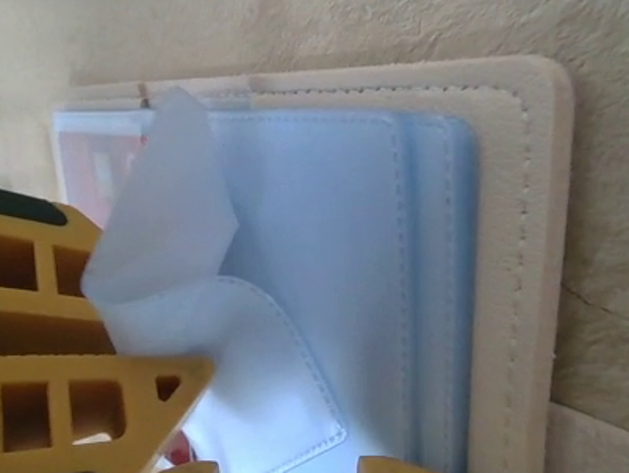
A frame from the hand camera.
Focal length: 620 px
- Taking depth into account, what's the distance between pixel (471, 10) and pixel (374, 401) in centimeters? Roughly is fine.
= 6
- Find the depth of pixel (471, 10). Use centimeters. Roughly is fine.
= 8
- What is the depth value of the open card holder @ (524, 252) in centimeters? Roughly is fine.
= 8
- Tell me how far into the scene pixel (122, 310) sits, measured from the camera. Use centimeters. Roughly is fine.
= 10
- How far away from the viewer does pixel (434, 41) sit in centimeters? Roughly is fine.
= 8
